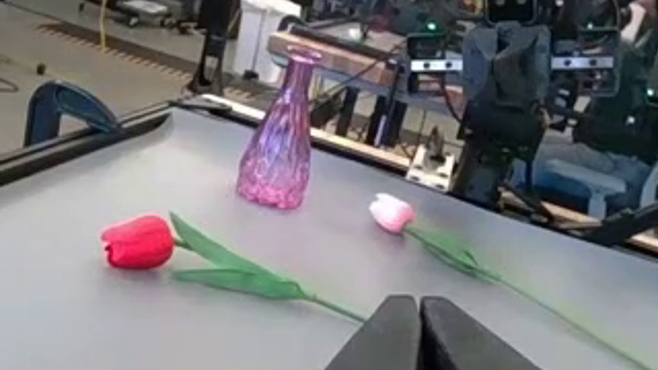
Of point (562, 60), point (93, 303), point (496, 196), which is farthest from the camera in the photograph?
point (496, 196)

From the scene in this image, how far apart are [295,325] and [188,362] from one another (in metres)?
0.087

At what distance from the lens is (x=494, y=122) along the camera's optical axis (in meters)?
0.720

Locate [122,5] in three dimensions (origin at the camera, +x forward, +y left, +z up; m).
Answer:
(5.469, 1.644, 1.432)

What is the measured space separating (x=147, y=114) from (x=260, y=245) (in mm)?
291

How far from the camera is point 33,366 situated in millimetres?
351

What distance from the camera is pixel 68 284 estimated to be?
1.415ft

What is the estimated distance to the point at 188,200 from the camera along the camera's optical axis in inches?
23.60

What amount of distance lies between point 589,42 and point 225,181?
360mm

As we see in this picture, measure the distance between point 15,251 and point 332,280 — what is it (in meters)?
0.226

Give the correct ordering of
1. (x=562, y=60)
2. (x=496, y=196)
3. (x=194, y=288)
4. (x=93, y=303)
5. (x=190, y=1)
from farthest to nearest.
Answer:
1. (x=190, y=1)
2. (x=496, y=196)
3. (x=562, y=60)
4. (x=194, y=288)
5. (x=93, y=303)

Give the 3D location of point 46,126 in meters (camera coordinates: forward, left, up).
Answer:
(0.690, 0.285, 0.059)

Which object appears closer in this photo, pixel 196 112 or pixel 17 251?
pixel 17 251

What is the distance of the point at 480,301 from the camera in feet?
1.802

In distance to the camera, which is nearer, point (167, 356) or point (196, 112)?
point (167, 356)

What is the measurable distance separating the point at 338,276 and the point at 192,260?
0.115 metres

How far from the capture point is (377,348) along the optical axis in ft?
0.270

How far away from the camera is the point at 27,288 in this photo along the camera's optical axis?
1.365 feet

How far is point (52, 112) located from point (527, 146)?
1.630 ft

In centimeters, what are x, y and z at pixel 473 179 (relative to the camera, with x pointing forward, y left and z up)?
(75.3, -16.5, 0.5)

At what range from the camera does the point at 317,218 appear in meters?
0.630

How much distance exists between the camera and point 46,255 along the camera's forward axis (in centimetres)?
45.7

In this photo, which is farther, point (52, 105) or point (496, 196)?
point (496, 196)
